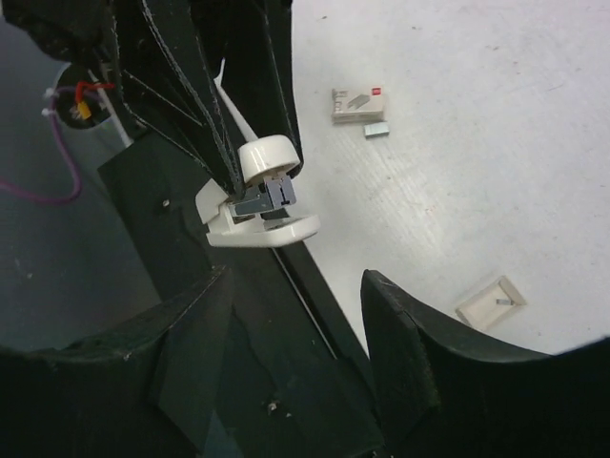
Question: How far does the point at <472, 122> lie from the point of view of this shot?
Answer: Its depth is about 370 millimeters.

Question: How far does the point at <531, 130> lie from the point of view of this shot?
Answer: Its depth is about 359 millimeters.

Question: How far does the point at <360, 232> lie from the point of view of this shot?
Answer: Its depth is about 377 millimeters.

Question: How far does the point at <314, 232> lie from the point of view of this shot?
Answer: Its depth is about 183 millimeters.

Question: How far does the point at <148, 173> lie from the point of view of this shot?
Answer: Its depth is about 426 millimeters.

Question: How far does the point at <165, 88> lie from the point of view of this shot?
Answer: Its depth is about 177 millimeters.

